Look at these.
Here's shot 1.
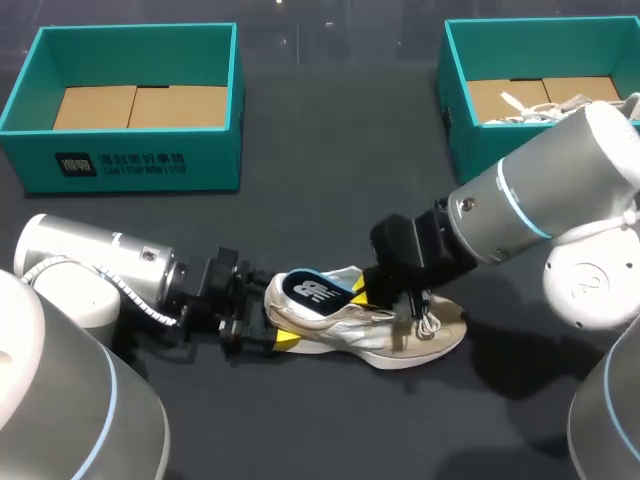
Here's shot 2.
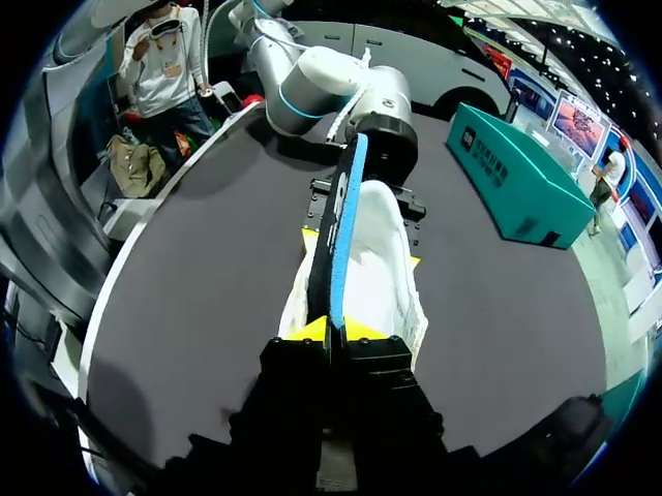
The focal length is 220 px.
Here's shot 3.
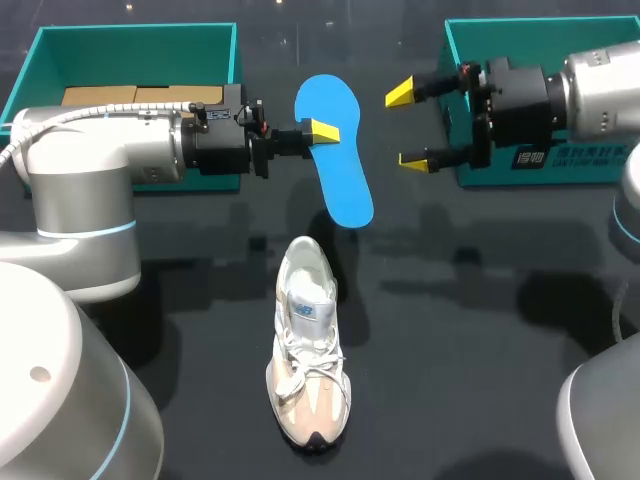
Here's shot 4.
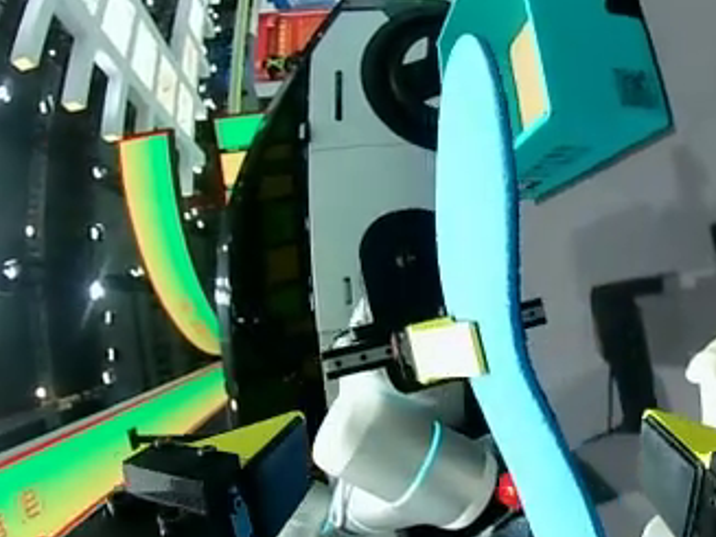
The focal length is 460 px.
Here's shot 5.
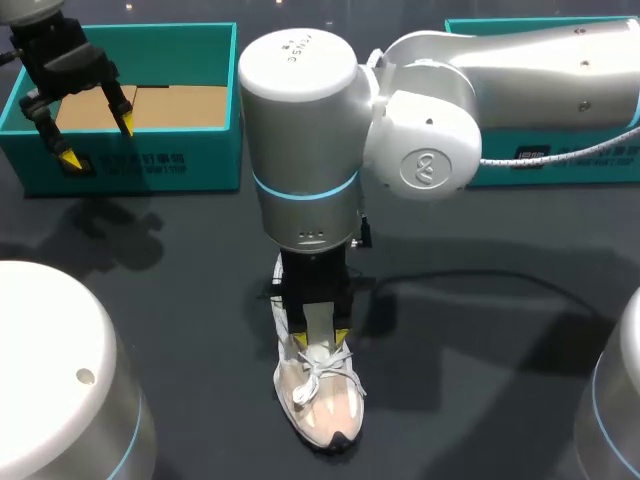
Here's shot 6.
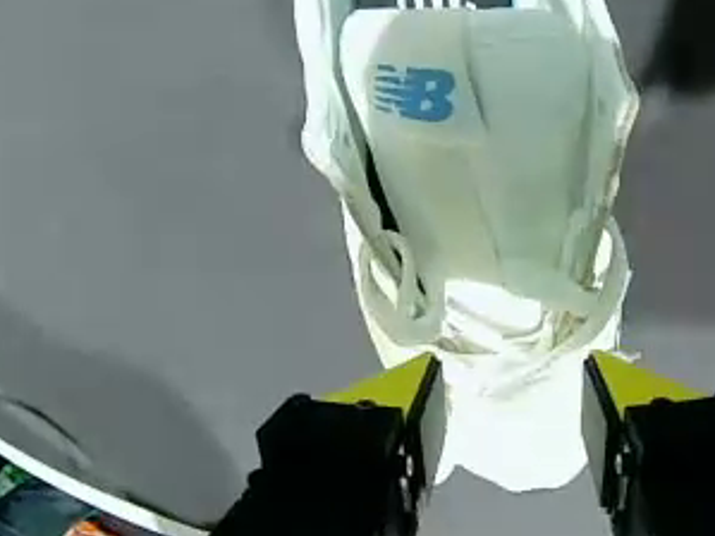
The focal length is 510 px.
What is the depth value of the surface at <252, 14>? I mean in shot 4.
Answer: I'd estimate 6.898 m.
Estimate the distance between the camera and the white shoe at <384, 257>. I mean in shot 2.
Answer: The camera is 0.176 m from the white shoe at <384, 257>.
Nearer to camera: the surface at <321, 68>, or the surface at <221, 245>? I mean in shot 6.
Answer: The surface at <321, 68>.
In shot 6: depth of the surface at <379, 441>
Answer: 0.084 m or so.
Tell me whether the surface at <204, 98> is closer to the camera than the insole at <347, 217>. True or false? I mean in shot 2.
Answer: false
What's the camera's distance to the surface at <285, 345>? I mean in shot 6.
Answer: 0.270 m.
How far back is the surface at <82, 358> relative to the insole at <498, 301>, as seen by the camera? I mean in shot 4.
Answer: Just about 5.694 m.
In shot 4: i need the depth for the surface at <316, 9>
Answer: 6.595 m.
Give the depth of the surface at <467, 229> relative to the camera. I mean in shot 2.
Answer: I'd estimate 0.317 m.
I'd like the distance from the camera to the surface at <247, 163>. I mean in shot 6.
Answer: It's roughly 0.242 m from the lens.
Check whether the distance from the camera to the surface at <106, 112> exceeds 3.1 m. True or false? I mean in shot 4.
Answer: true
